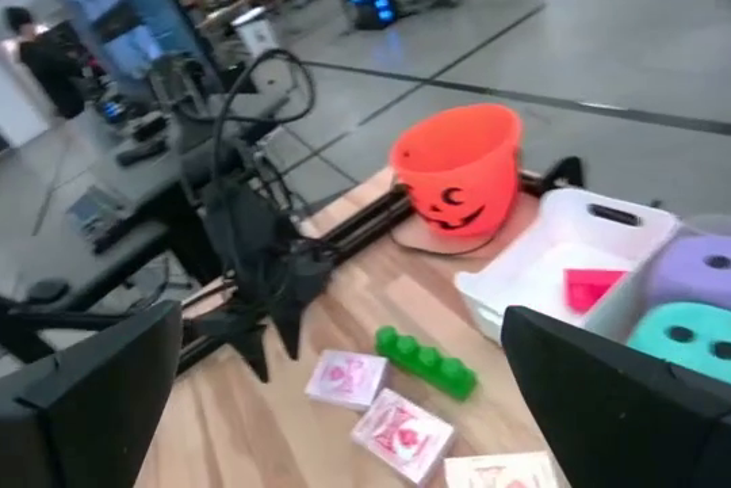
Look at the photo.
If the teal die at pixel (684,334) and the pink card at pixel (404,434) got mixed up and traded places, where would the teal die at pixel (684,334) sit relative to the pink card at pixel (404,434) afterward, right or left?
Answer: Left
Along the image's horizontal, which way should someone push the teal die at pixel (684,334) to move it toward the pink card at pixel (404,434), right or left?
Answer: Left
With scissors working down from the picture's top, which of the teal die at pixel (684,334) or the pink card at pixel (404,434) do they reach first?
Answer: The teal die
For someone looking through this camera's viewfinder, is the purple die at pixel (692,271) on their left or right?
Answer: Right
